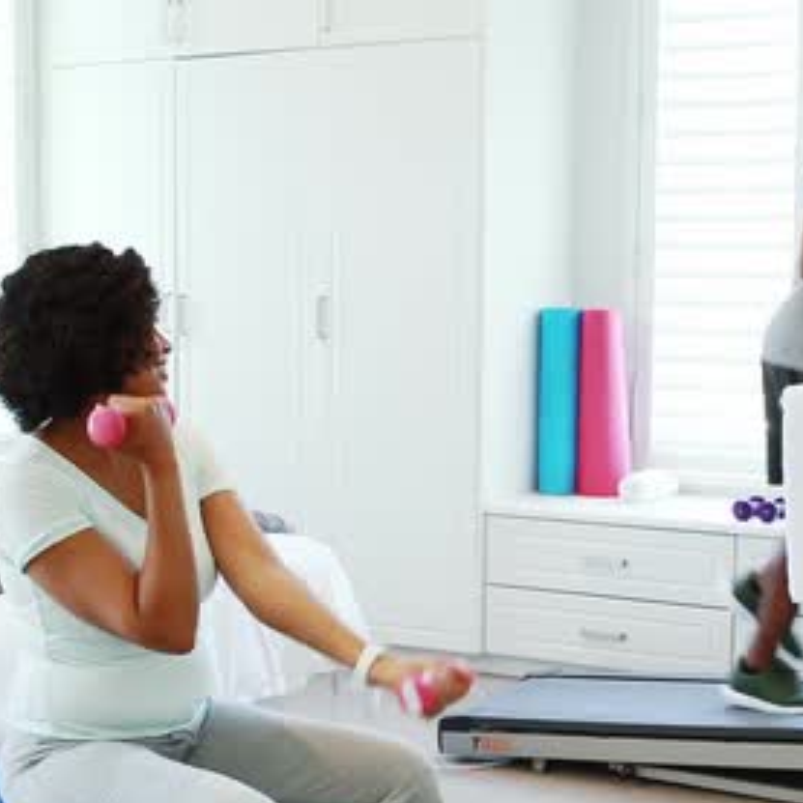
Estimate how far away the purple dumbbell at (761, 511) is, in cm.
430.1
